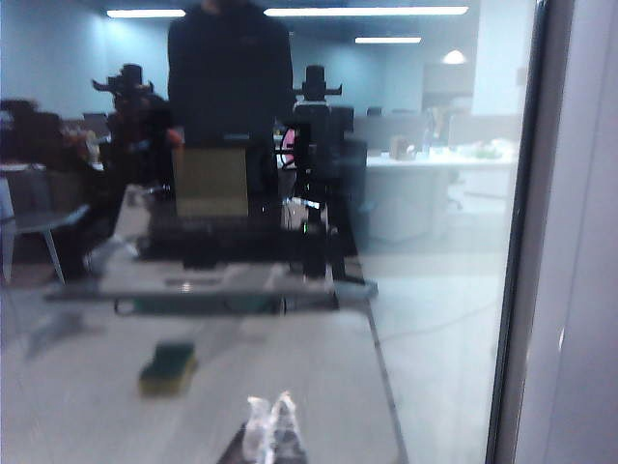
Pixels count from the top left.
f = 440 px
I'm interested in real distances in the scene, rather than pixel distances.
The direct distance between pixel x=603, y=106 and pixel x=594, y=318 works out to 0.216 m.
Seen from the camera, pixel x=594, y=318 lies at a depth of 0.462 m.
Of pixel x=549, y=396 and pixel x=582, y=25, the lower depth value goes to pixel x=582, y=25.
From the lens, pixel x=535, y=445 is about 0.506 m away.
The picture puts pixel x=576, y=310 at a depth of 0.460 m.
